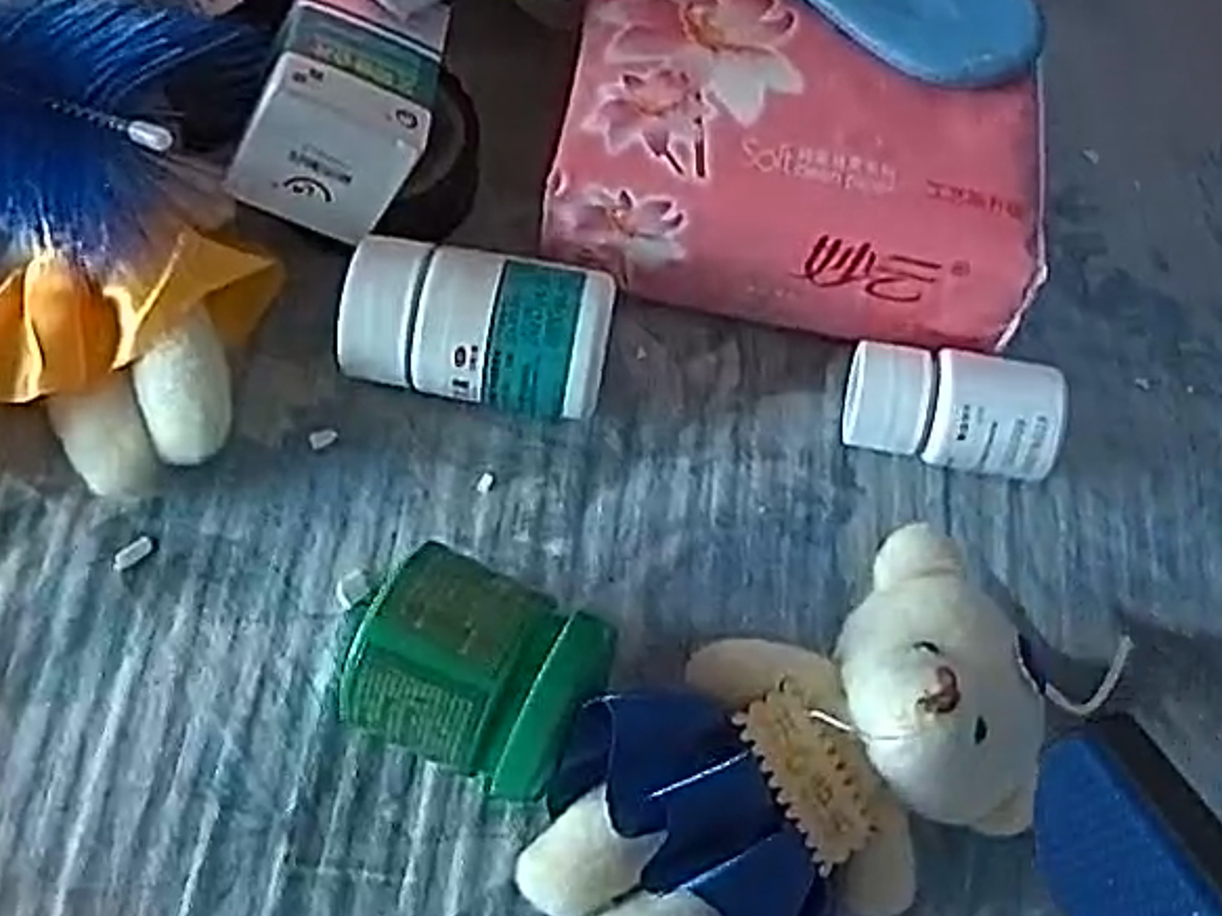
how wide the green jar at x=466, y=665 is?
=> approximately 4.5 cm
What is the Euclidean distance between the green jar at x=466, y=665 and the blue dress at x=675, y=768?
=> approximately 4.3 cm
